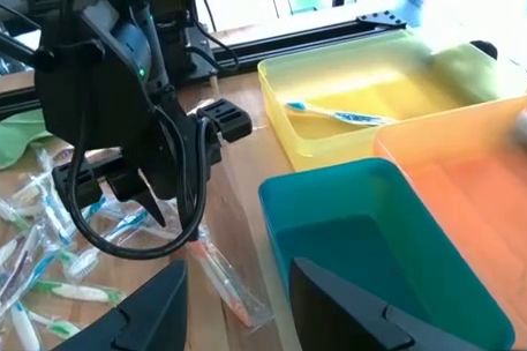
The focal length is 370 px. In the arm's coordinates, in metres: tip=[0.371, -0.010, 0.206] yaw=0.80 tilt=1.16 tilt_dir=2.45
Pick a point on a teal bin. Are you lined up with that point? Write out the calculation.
Teal bin: pixel (348, 218)
Going straight down, the gripper lands: below the picture
Offset right in the picture ≈ 0.097 m
Offset up in the picture ≈ 0.197 m
Picture right, in the arm's axes = (cos(yaw), sin(yaw)) = (cos(0.80), sin(0.80)) = (0.697, 0.717)
Picture up, in the arm's axes = (-sin(yaw), cos(yaw)) = (-0.717, 0.697)
Move = offset right * picture right + offset up * picture up = 0.097 * (0.697, 0.717) + 0.197 * (-0.717, 0.697) = (-0.074, 0.207) m
New position = tip + move = (0.371, -0.010) + (-0.074, 0.207) = (0.297, 0.197) m
Distance to move = sqrt((-0.074)^2 + 0.207^2) = 0.220 m
Lined up (within 0.02 m)? 0.220 >= 0.02, so no
